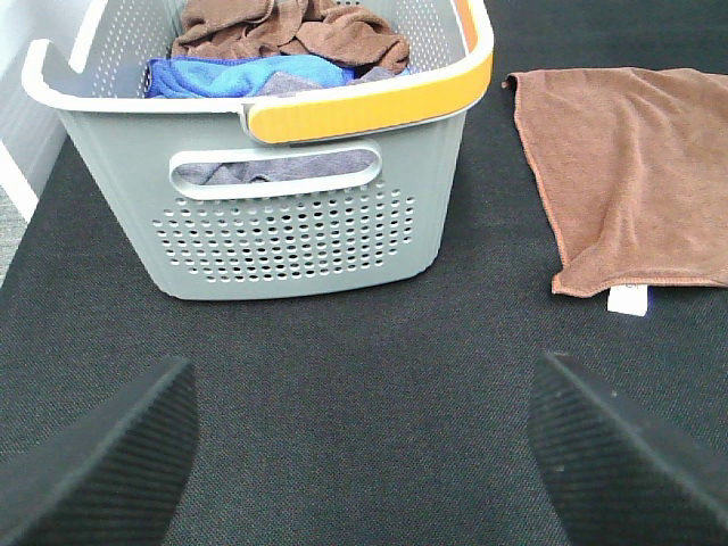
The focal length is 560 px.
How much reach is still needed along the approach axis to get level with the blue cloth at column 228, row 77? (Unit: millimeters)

Looks like 410 mm.

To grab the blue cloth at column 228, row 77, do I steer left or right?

I'm going with left.

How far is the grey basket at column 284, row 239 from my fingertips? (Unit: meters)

Around 0.261 m to the grey basket at column 284, row 239.

